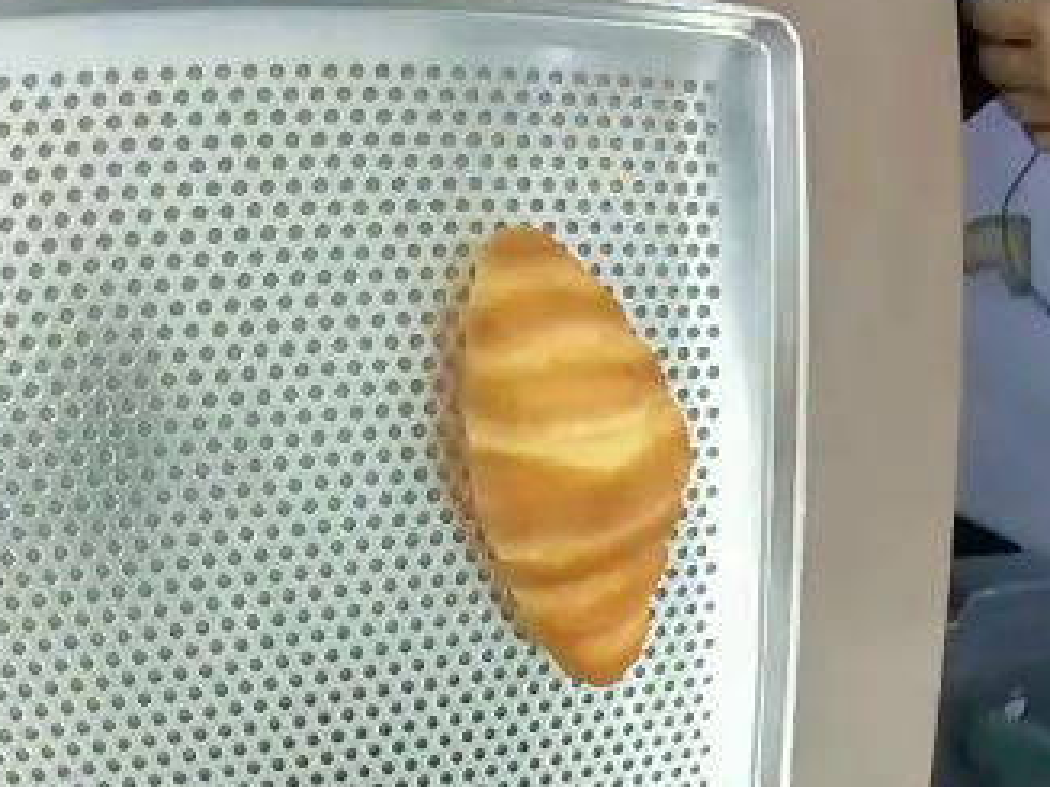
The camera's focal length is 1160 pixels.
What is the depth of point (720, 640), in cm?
41.2
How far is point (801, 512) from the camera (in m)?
0.399
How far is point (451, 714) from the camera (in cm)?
38.4
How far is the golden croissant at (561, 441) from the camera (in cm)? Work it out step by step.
Physical span ≈ 12.8 cm
Endpoints: (475, 254), (649, 630)
Apparent span = sqrt((649 - 475)^2 + (630 - 254)^2) = 414 px
Distance = focal length * physical span / apparent span = 1160 * 12.8 / 414 = 35.9 cm
